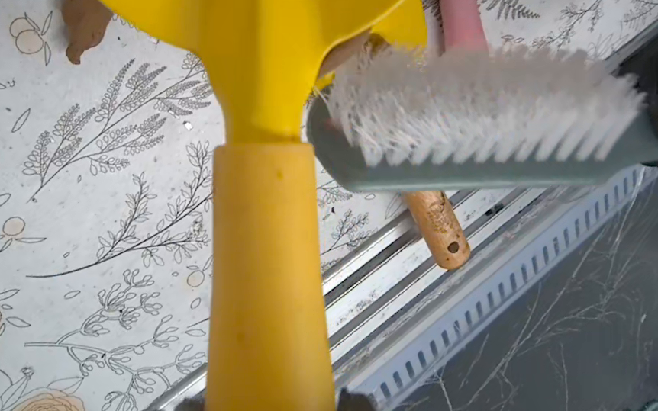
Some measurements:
- Quick one: depth of the surface at (446, 121)? Use centimeters.
- roughly 12.1 centimetres
- how much farther is the surface at (528, 390) compared to the surface at (551, 2)
Use centimeters.
- roughly 16.6 centimetres
- If I'm looking through this camera, how far away is the surface at (88, 238)? Use centimeters.
- roughly 22.4 centimetres
- Need to know the nearer one: the surface at (171, 271) or the surface at (608, 386).
- the surface at (171, 271)
- Work out how far the surface at (168, 197) is from the camera's viewpoint. Use centimeters.
- roughly 23.8 centimetres
- What's the spatial distance between the surface at (171, 271) and the surface at (88, 238)? Use centimeters.
- roughly 4.6 centimetres
